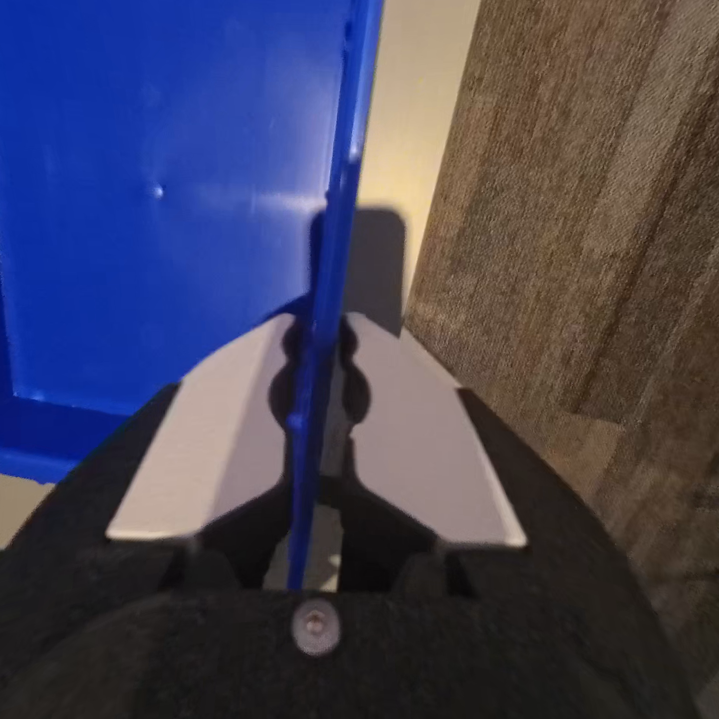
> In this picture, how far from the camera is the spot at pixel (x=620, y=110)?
83.4 cm.
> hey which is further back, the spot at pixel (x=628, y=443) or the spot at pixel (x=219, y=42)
The spot at pixel (x=628, y=443).
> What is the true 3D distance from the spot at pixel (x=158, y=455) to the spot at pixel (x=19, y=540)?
2.3 cm.
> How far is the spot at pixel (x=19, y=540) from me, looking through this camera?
5.7 cm.
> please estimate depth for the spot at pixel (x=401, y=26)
17.3 cm.
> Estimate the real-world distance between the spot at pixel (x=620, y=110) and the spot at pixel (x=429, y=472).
103.6 cm.
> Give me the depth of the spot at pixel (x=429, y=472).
7.6 cm.
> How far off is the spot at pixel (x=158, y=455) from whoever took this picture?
7.3 cm.
